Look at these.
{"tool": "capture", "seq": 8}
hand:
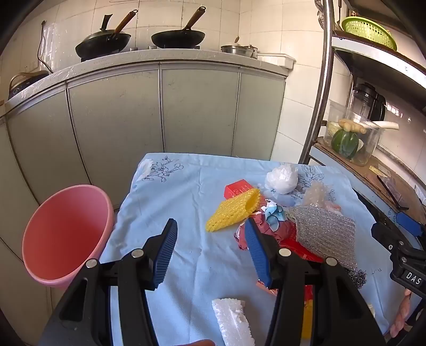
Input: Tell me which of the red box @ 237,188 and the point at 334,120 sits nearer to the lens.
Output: The nearer to the camera, of the red box @ 237,188 and the point at 334,120, is the red box @ 237,188.
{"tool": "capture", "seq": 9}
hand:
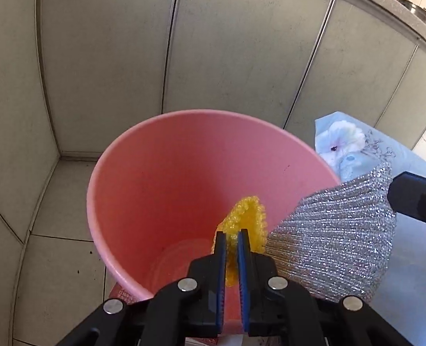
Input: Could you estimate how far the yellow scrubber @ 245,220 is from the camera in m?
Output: The camera depth at the yellow scrubber @ 245,220 is 0.129m.
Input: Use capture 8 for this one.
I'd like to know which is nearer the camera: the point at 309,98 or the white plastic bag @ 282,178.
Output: For the point at 309,98 versus the white plastic bag @ 282,178, closer to the camera is the white plastic bag @ 282,178.
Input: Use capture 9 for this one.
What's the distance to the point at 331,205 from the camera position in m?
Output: The point at 331,205 sits 0.127m from the camera.
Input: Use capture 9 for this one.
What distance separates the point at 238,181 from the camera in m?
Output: The distance from the camera to the point at 238,181 comes out to 0.308m.
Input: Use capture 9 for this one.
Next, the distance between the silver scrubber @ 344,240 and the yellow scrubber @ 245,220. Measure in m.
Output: The distance separating the silver scrubber @ 344,240 and the yellow scrubber @ 245,220 is roughly 0.054m.
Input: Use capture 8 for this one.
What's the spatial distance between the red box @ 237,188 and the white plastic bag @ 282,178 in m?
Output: As the crow flies, the red box @ 237,188 to the white plastic bag @ 282,178 is 0.088m.
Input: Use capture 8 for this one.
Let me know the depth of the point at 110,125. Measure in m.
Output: The camera is separated from the point at 110,125 by 0.557m.
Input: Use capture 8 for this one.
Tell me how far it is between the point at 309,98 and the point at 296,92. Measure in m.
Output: The direct distance between the point at 309,98 and the point at 296,92 works out to 0.094m.
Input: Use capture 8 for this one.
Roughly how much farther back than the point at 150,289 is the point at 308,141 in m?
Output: From the viewpoint, the point at 308,141 is farther than the point at 150,289 by approximately 0.415m.
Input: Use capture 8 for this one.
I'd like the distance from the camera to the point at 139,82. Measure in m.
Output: Seen from the camera, the point at 139,82 lies at a depth of 0.519m.
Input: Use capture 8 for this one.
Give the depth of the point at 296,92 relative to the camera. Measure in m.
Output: The distance between the lens and the point at 296,92 is 0.807m.
